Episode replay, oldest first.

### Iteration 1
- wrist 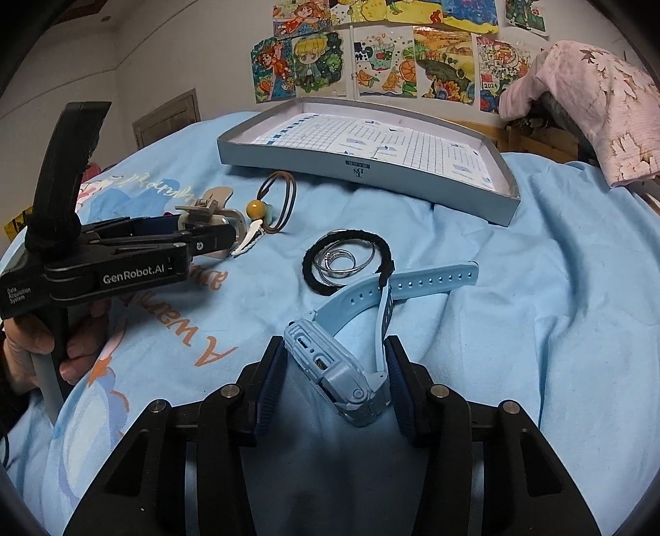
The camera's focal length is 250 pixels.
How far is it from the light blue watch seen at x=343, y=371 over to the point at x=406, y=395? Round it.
0.02 metres

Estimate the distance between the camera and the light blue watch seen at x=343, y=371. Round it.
0.08 metres

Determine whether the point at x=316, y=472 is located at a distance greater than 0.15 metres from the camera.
no


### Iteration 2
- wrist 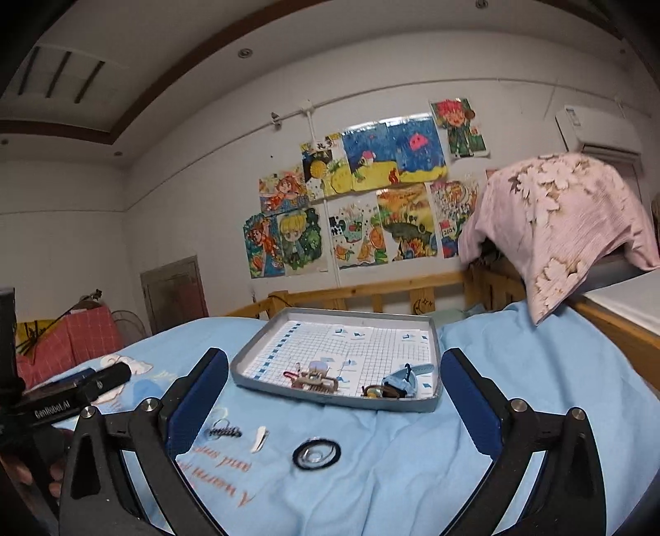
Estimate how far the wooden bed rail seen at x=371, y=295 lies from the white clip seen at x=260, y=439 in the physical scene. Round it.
1.00 metres

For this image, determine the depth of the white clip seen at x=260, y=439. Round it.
0.27 metres

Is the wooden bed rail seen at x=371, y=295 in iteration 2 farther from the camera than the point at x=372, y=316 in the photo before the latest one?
yes

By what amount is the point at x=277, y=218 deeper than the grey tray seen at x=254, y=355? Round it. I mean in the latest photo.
0.91 metres

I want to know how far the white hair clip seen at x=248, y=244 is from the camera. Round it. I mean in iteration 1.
0.18 metres

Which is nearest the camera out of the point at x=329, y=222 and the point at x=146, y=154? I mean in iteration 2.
the point at x=329, y=222

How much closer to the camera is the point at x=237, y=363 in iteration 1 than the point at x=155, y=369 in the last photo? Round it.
0.29 metres

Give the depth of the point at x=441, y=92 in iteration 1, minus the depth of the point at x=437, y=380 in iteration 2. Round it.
0.44 metres

